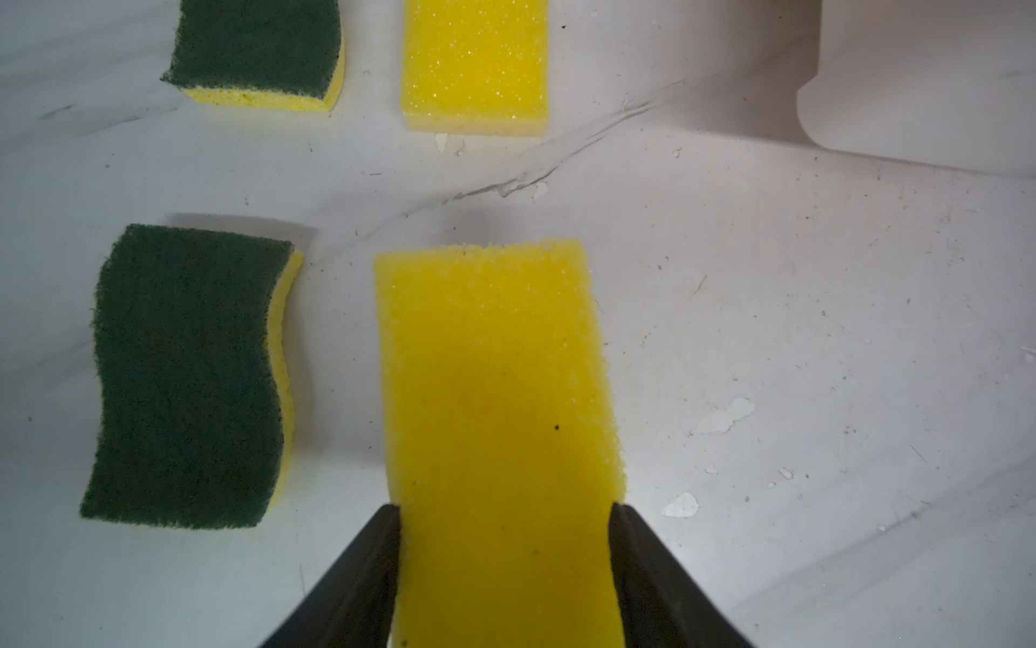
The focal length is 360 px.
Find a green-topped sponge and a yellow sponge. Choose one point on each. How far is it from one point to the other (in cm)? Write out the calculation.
Green-topped sponge: pixel (260, 52), depth ~ 16.1 cm
Yellow sponge: pixel (472, 44), depth ~ 17.0 cm
Offset across the image ~ 9.3 cm
Depth offset = 17.0 - 16.1 = 0.9 cm
Total distance = sqrt(offset across the image**2 + depth offset**2) = sqrt(9.3**2 + 0.9**2) = 9.3 cm
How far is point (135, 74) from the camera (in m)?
0.177
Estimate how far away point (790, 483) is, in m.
0.186
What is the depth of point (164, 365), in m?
0.147
